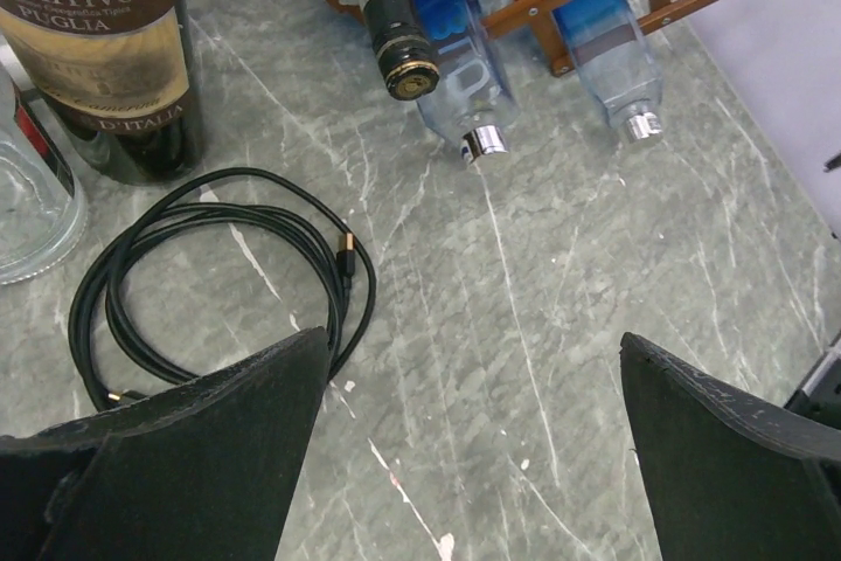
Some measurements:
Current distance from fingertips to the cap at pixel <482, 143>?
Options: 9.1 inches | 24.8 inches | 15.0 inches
9.1 inches
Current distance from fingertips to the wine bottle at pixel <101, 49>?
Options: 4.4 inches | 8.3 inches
8.3 inches
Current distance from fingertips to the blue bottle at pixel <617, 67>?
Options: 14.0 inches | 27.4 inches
14.0 inches
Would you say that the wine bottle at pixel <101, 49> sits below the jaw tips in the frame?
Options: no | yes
no
